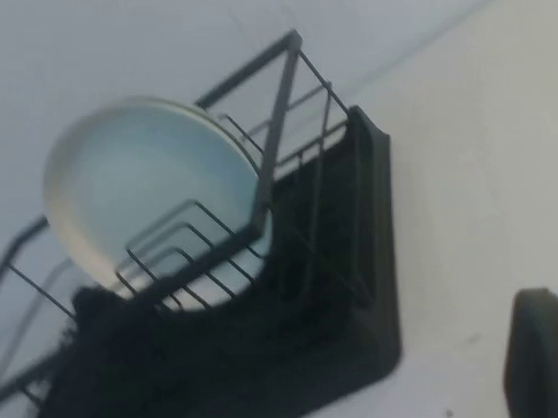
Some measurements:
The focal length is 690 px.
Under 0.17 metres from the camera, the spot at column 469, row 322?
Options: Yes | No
No
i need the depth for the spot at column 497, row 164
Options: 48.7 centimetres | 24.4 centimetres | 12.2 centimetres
48.7 centimetres
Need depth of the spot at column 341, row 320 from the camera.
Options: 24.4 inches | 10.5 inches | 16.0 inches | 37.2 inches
16.0 inches
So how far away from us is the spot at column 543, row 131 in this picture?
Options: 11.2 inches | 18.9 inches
18.9 inches
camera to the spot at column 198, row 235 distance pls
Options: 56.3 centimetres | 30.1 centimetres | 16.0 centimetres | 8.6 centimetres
56.3 centimetres
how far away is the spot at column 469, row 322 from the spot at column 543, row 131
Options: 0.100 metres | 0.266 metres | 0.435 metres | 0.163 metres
0.163 metres
